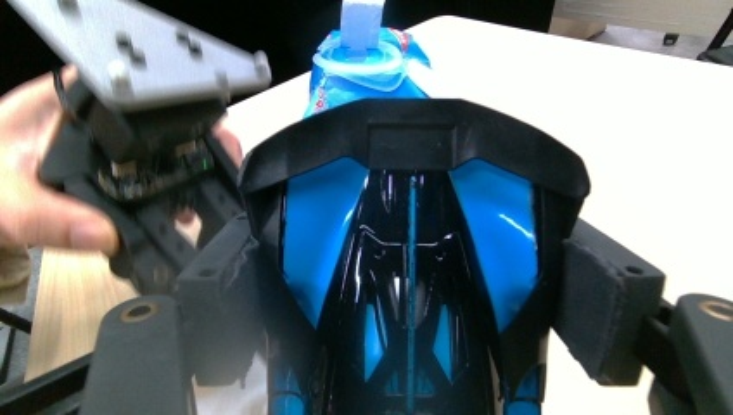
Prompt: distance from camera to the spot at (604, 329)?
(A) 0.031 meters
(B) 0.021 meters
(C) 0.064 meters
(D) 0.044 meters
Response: (C)

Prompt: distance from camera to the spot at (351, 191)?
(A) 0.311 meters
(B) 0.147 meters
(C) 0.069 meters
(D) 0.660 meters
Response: (C)

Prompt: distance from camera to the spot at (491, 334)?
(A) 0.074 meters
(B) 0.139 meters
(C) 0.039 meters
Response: (A)

